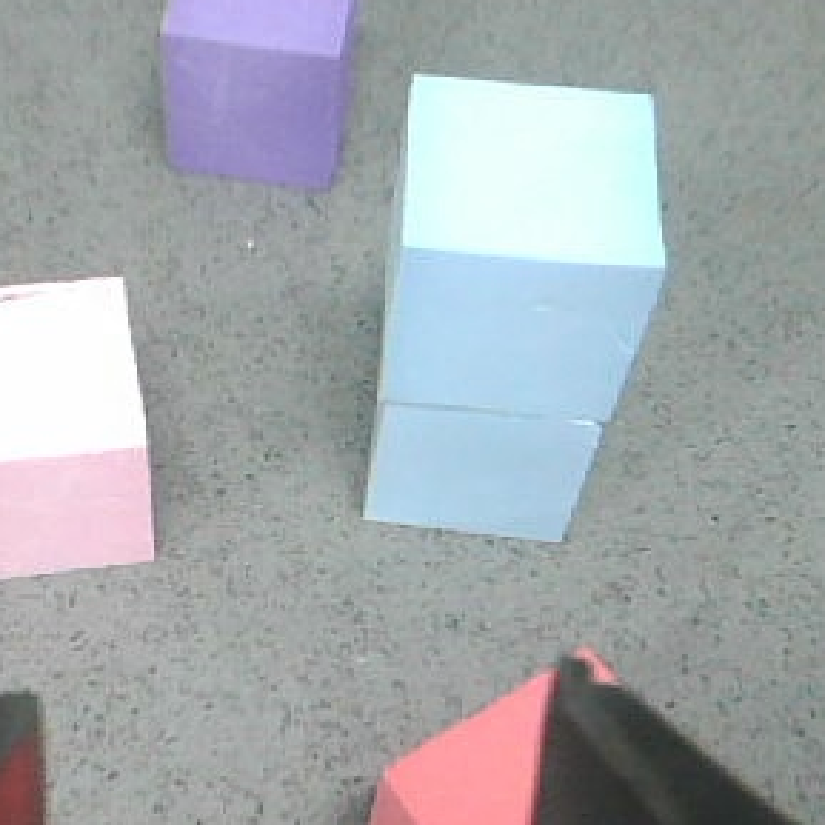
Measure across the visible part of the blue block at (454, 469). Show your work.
True size ~ 5.8 cm
Edge pixels: (373, 461), (580, 482)
Size in the image = sqrt((580 - 373)**2 + (482 - 461)**2) = 208 px
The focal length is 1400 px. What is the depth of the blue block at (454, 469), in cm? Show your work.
Distance = focal length * true size / size in the image = 1400 * 5.8 / 208 = 39.0 cm
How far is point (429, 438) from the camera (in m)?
0.381
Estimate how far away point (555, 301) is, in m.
0.330
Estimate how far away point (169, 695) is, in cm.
38.5
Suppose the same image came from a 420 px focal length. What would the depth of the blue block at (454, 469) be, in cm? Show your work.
Distance = focal length * true size / size in the image = 420 * 5.8 / 208 = 11.7 cm
